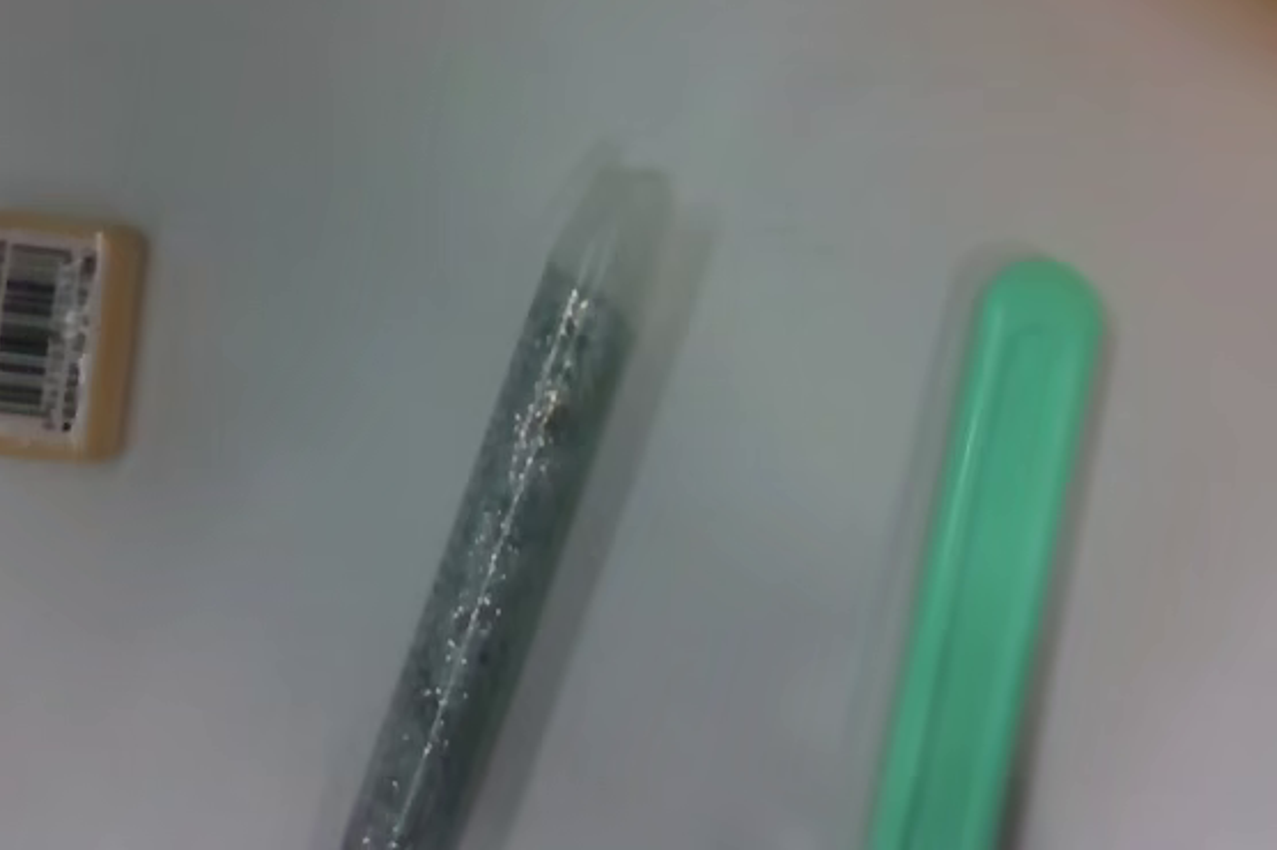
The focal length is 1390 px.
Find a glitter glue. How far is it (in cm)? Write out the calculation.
Location: (550, 414)
Opposite edges: (464, 498), (564, 533)
Apparent span = sqrt((564 - 464)^2 + (533 - 498)^2) = 106 px
Physical span ≈ 1.4 cm
Distance = focal length * physical span / apparent span = 1390 * 1.4 / 106 = 18.4 cm
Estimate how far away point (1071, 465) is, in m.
0.188
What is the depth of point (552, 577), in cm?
19.1
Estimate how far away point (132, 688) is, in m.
0.193
